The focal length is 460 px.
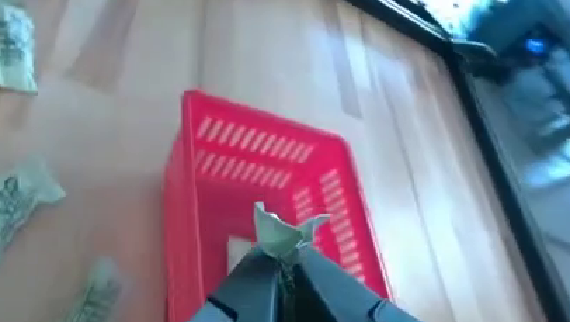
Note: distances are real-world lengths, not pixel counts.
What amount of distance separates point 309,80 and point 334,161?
0.477 feet

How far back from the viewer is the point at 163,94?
0.301 metres

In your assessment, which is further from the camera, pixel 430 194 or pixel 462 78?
pixel 462 78

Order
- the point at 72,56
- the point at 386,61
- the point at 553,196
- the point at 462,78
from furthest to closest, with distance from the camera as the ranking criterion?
the point at 553,196, the point at 462,78, the point at 386,61, the point at 72,56

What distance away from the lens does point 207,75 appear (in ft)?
1.111

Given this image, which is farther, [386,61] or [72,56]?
[386,61]

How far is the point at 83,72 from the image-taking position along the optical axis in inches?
10.76

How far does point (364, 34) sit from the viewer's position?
53.4 cm

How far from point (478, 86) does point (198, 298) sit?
0.531 metres

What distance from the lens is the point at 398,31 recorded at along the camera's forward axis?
596mm

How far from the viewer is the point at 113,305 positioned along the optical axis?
0.640 ft

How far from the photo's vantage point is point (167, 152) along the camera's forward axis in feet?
0.905

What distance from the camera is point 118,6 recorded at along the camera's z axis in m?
0.325

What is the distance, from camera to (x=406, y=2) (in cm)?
61.6

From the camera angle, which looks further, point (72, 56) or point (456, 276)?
point (456, 276)

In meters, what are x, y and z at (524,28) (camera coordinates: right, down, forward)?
(1.531, -0.841, 3.113)

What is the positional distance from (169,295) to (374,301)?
6.44 inches

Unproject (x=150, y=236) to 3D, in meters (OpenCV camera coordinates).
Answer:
(-0.071, 0.040, 0.236)

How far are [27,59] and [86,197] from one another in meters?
0.089

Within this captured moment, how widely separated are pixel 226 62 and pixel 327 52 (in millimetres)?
137

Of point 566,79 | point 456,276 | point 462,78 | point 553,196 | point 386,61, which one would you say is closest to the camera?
point 456,276

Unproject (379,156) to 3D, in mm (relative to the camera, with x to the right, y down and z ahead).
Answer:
(82, -3, 411)

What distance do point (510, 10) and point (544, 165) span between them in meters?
1.101
